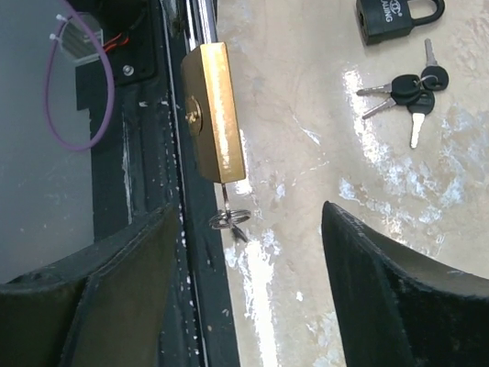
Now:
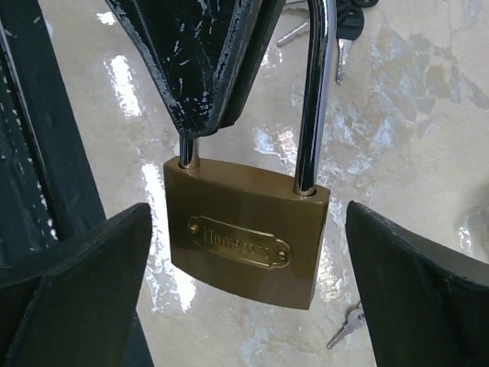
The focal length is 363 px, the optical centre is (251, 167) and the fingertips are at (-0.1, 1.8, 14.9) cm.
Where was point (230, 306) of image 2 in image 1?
[308, 323]
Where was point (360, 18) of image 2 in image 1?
[431, 99]
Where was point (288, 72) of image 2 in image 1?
[369, 137]
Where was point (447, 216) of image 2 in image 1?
out of view
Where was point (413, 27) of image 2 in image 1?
[480, 106]
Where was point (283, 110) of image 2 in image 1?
[364, 166]
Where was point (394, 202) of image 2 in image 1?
[463, 251]
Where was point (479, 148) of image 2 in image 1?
out of view
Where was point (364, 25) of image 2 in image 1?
[435, 103]
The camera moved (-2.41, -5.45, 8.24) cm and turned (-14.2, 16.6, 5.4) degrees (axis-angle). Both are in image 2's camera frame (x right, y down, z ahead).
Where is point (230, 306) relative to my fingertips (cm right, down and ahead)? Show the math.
In image 1: (308, 323)
Lens distortion: small
Corrected for the turn = (308, 323) rotated by (14.2, -16.6, -5.4) degrees = (211, 223)
Shift in y = 223 - 306 = -83 px
Pixels from centre = 223 - 167 = 56 px
Depth = (focal length * move down - pixels from centre * move ahead) / shift = (363 * (-5.45) - 56 * 8.24) / (-83) = (-1978.35 - 461.44) / (-83) = -2439.79 / (-83) = 29.4 cm
Right of the camera = (x - centre x) * depth / focal length = (230 - 251) * 29.4 / 363 = -1.7 cm
Down from the camera = (y - centre y) * depth / focal length = (306 - 167) * 29.4 / 363 = 11.3 cm
Offset = (right, down, depth) - fingertips = (-1.7, 11.3, 29.4) - (-0.1, 1.8, 14.9) = (-1.6, 9.5, 14.5) cm
Would the fingertips close on that exact spot? no
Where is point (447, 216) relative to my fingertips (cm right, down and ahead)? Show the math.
In image 1: out of view, so can't triangulate
Estimated depth ~ 30.4 cm
Right of the camera ~ 16.6 cm
Down from the camera ~ 4.2 cm
Offset = (right, down, depth) - fingertips = (16.6, 4.2, 30.4) - (-0.1, 1.8, 14.9) = (16.7, 2.4, 15.5) cm
Would the fingertips close on that exact spot? no
